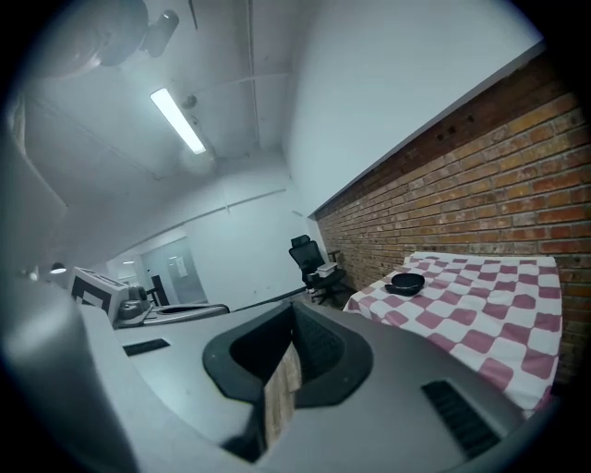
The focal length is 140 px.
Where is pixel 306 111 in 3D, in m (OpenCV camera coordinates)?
(0.115, -1.389, 1.268)

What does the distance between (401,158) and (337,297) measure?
197.1 centimetres

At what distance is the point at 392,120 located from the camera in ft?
1.72

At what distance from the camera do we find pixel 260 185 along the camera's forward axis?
8.840 ft

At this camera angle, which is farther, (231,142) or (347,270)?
(231,142)

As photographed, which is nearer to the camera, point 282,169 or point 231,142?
point 231,142

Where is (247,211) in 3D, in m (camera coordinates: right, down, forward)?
(-0.961, -0.464, 2.640)

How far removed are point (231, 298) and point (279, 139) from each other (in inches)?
133.74

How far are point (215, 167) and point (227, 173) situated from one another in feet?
1.05

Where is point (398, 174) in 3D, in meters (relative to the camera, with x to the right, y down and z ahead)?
(0.686, -0.406, 0.769)

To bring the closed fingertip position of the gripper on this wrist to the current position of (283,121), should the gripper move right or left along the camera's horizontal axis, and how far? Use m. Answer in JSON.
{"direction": "left", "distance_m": 0.196}

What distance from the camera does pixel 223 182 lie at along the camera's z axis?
258.6 centimetres

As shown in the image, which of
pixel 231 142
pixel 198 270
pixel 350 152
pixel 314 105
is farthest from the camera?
pixel 198 270

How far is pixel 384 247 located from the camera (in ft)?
3.68

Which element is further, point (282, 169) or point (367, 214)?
point (282, 169)

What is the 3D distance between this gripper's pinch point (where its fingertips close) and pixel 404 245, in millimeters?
1142

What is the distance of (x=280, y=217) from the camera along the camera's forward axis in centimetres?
272.2

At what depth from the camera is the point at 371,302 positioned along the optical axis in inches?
21.08

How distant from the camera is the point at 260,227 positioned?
8.734 ft

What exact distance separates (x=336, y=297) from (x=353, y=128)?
2.13 m

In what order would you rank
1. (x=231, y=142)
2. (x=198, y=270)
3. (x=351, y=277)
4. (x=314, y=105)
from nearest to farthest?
1. (x=314, y=105)
2. (x=351, y=277)
3. (x=231, y=142)
4. (x=198, y=270)

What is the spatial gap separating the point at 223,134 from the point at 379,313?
9.759 feet

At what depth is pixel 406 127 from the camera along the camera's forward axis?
47.5cm

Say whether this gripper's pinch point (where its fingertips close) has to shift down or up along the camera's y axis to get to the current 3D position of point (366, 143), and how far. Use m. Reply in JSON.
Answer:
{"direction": "up", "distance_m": 0.660}

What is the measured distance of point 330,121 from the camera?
3.305 feet

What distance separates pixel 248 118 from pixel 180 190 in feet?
6.74

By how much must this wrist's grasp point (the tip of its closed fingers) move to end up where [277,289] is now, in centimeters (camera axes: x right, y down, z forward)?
(-35.8, 103.8, 254.3)
